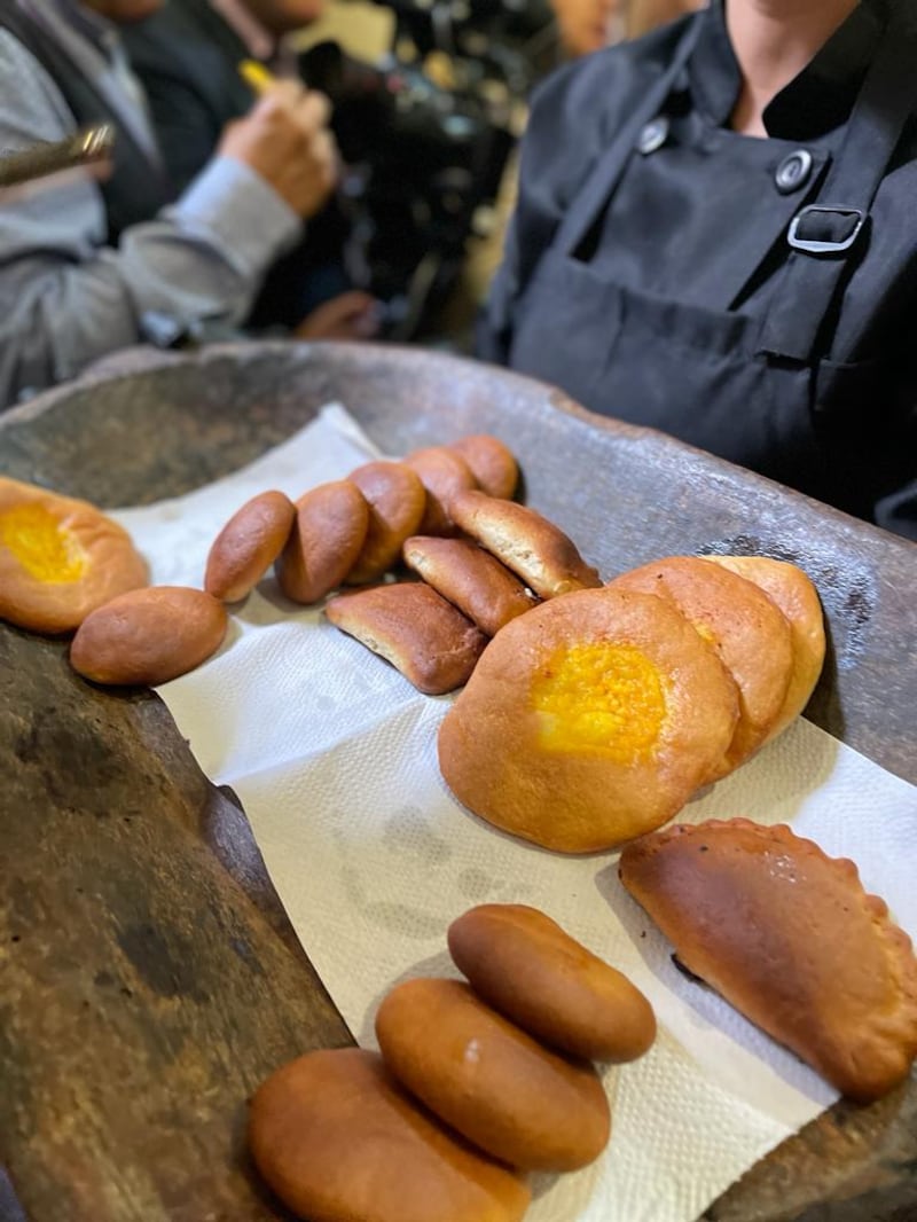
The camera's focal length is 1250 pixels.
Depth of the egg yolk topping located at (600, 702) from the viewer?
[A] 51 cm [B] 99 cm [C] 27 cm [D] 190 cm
A

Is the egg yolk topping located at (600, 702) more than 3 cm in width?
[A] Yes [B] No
A

